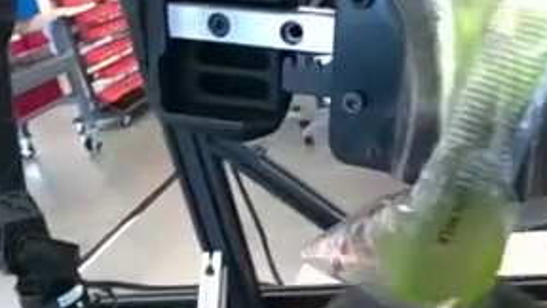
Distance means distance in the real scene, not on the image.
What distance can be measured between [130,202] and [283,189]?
10.193 ft

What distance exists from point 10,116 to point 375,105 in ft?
1.919

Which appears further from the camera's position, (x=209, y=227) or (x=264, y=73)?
(x=209, y=227)

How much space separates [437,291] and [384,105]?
0.190 feet

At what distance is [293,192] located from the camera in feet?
1.802

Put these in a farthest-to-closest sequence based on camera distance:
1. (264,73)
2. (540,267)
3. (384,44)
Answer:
(540,267), (264,73), (384,44)

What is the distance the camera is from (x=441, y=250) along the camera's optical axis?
93 mm

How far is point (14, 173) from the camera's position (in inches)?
26.36

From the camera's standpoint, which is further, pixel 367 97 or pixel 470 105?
pixel 367 97

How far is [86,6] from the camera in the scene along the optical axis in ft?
15.578

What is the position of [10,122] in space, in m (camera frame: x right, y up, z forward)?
(-0.257, 0.030, 0.657)

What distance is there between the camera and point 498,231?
91 mm

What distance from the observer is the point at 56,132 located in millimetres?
5137

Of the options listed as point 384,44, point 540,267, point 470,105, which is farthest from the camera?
point 540,267

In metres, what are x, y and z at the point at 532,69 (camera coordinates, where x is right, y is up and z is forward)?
(0.039, 0.013, 0.089)

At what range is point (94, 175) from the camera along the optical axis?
4157 millimetres

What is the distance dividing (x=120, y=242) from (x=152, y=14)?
2974 millimetres

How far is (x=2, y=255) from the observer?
2.203ft

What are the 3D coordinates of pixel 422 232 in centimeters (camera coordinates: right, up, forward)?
(2.3, -1.2, 9.4)

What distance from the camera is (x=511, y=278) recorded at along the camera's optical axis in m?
0.575

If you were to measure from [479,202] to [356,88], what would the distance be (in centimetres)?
5.9

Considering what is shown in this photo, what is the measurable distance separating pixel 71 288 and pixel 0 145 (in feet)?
0.586
